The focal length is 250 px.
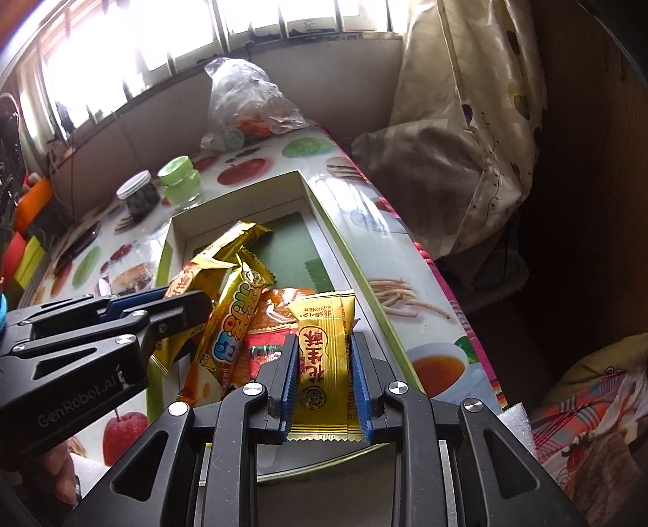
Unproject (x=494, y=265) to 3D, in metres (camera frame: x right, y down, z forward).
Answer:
(0.423, -0.025, 0.510)

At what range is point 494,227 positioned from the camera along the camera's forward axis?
1.325 ft

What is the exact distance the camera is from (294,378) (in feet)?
0.311

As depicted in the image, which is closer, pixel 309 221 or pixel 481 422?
pixel 481 422

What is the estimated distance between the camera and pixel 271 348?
0.463ft

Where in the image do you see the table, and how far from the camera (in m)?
(405,251), 0.196 m

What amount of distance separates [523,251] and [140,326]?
0.767 metres

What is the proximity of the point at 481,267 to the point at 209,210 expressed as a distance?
57.9 cm

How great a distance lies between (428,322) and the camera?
0.153m

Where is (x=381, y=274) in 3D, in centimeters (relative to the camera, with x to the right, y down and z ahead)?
(4.4, -0.1, 18.5)

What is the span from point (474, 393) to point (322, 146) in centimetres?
38.1

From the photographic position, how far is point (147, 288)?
0.219 meters

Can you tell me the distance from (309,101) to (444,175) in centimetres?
36.7

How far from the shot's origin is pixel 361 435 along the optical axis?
0.091 meters

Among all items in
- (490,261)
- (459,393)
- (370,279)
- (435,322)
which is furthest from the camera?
(490,261)

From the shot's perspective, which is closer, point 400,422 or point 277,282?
point 400,422

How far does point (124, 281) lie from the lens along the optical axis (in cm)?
23.5

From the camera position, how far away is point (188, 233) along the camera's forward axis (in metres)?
0.244
